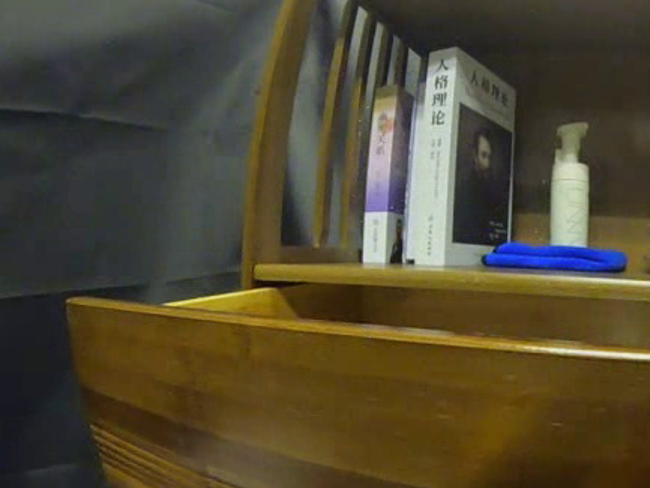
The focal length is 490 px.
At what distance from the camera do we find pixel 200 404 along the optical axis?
0.699ft

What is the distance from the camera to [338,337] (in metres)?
0.167

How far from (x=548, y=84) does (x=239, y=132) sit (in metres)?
0.707

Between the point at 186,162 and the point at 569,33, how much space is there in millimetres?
770

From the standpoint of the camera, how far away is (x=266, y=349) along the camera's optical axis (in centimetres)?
18.8

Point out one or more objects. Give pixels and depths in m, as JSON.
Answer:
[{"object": "countertop stand books", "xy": [457, 159], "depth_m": 0.485}, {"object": "wooden drawer", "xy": [569, 433], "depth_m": 0.122}, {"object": "white pump bottle", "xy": [569, 185], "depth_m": 0.505}, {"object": "folded blue cloth", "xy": [556, 257], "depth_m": 0.458}]

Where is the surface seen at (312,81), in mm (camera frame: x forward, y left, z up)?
(1175, 57, 459)

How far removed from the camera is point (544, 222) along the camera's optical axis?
613 millimetres

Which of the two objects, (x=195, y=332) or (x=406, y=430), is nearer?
(x=406, y=430)

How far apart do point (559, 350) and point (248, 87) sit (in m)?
1.159

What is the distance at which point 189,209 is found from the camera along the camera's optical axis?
1017 mm

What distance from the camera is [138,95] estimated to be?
95.2 cm

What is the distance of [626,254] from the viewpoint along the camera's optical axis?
54.9 centimetres

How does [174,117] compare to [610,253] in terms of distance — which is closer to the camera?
[610,253]

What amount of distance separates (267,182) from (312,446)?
0.980ft

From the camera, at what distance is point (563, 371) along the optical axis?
0.124 m

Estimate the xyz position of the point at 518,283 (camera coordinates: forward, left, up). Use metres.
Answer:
(0.300, -0.125, -0.028)

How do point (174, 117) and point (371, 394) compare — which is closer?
point (371, 394)
